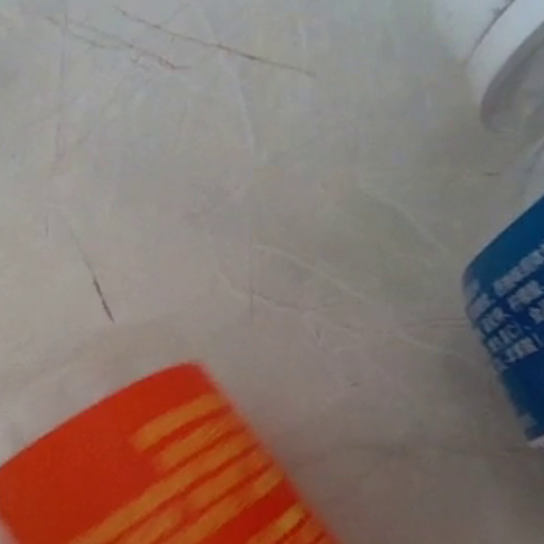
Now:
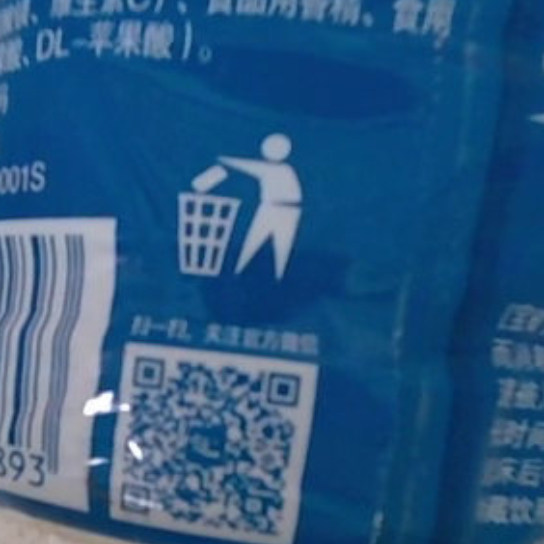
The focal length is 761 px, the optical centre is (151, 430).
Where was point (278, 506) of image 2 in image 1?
moved
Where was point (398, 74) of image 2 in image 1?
moved
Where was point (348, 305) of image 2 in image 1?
moved
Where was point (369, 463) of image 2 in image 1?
moved
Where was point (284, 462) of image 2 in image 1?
moved
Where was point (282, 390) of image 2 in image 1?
moved
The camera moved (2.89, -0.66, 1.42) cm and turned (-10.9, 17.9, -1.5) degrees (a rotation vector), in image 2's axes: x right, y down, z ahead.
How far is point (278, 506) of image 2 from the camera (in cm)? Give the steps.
In image 1: it moved, so can't triangulate
Depth by eye ~ 6.3 cm
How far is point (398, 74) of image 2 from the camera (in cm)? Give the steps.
In image 1: it moved, so can't triangulate
Depth by eye ~ 6.2 cm
